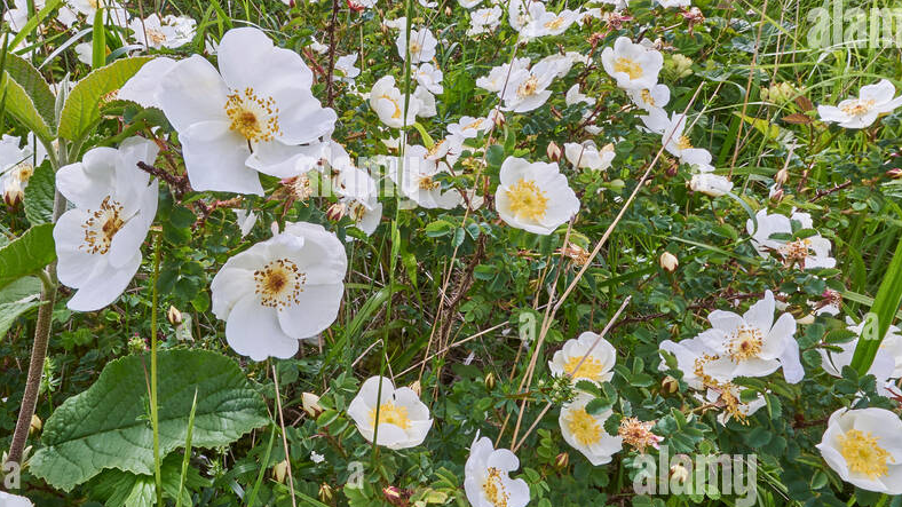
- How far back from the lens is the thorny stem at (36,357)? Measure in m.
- Approx. 0.244 m
